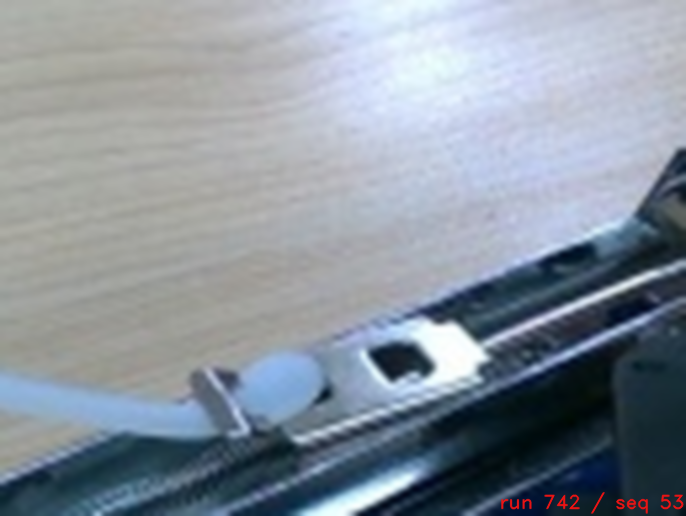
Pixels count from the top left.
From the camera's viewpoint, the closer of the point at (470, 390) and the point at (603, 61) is the point at (470, 390).
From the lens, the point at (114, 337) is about 0.168 m away.
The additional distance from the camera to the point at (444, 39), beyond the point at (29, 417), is 0.088 m.
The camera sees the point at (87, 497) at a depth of 0.090 m.
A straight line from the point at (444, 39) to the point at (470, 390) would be 0.162 m long.
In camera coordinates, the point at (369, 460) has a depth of 0.089 m.
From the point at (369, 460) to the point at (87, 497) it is 0.021 m.
